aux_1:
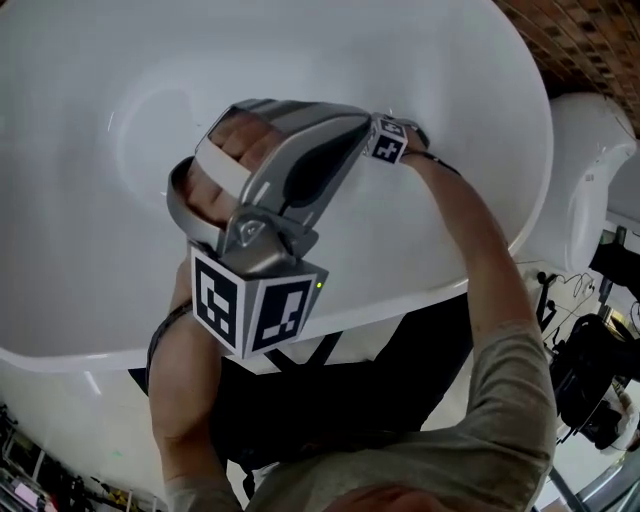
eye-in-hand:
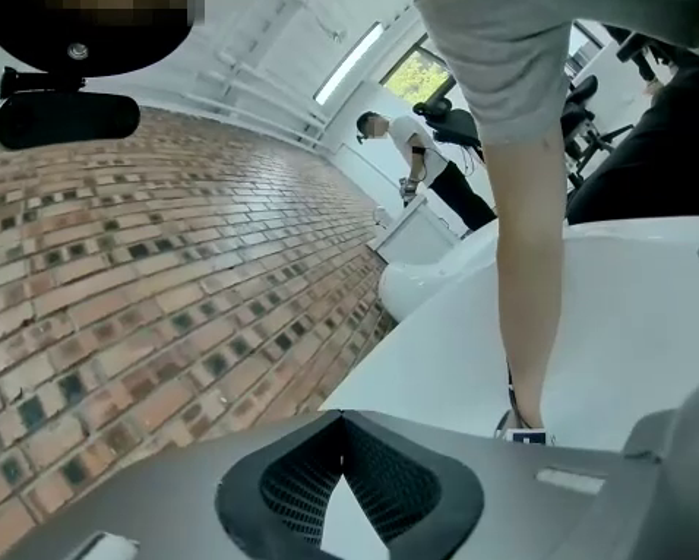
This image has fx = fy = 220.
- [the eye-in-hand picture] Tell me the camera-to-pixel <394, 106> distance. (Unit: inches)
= 110.1
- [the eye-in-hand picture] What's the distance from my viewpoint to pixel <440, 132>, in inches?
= 45.9
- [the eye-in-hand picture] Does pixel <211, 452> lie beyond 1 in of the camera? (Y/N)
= Y
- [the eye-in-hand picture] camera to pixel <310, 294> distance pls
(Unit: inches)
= 31.0
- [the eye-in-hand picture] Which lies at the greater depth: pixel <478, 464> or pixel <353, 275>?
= pixel <353, 275>
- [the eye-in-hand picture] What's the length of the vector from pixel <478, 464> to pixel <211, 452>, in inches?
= 3.5
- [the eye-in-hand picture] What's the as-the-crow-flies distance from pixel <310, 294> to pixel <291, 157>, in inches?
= 73.5
